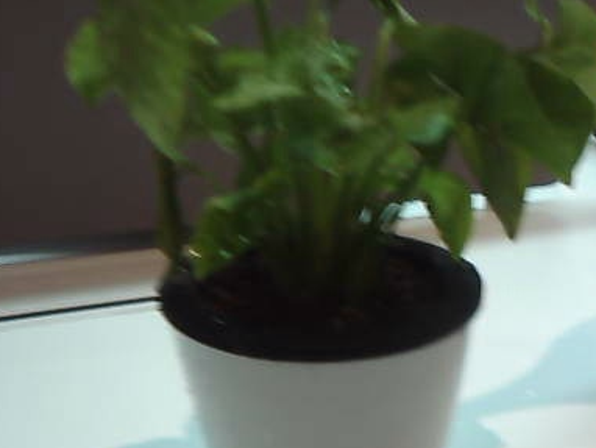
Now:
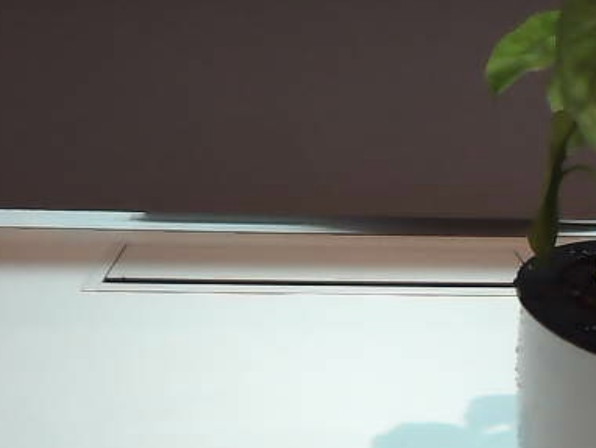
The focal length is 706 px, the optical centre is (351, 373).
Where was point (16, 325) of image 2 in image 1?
out of view
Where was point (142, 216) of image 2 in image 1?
out of view
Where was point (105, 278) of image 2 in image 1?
out of view
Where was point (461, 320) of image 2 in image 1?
hidden
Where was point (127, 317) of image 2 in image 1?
out of view
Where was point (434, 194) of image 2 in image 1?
[154, 205]
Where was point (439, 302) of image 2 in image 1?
hidden
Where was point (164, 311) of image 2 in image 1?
out of view
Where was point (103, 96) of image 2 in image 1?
out of view
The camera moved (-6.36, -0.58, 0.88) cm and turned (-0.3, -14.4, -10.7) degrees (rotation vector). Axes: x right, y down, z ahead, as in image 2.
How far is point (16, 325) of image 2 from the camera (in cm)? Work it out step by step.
Same point in image 1: out of view, so can't triangulate
Estimated depth ~ 52.1 cm
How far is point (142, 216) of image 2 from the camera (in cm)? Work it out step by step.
Same point in image 1: out of view, so can't triangulate
Estimated depth ~ 71.2 cm
